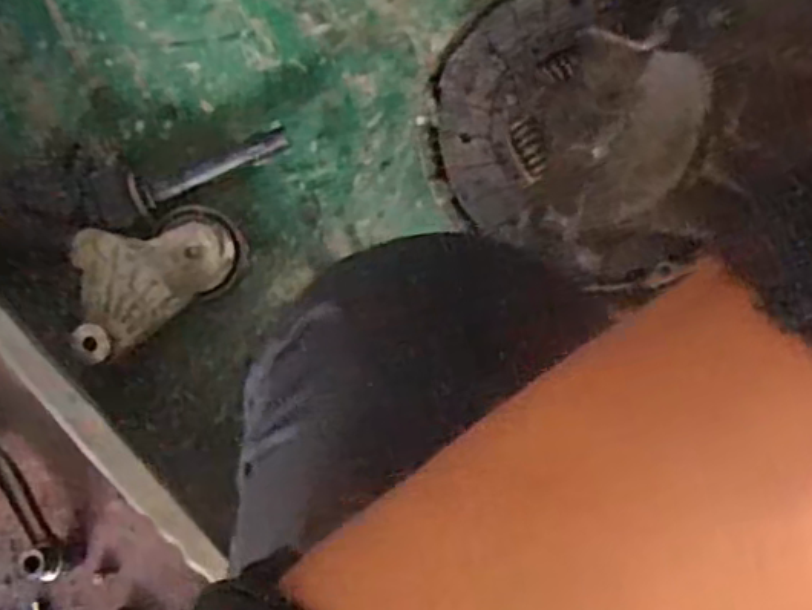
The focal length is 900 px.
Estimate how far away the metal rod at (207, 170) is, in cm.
66.1
